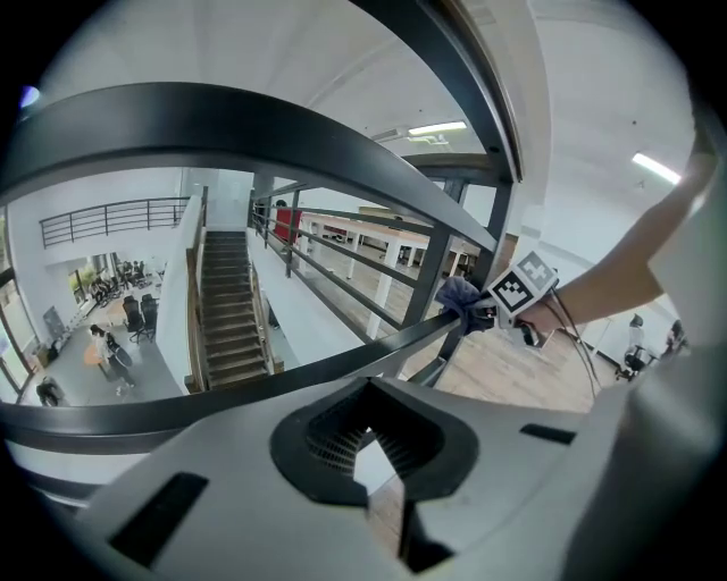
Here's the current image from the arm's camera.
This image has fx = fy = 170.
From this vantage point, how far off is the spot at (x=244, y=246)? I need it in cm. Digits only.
425
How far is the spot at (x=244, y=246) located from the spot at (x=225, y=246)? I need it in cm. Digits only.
55
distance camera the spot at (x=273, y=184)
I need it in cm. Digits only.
582
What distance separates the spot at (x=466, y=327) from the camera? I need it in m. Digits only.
0.36
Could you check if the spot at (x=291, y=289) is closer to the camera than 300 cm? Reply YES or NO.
YES
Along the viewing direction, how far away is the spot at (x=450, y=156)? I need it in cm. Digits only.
39
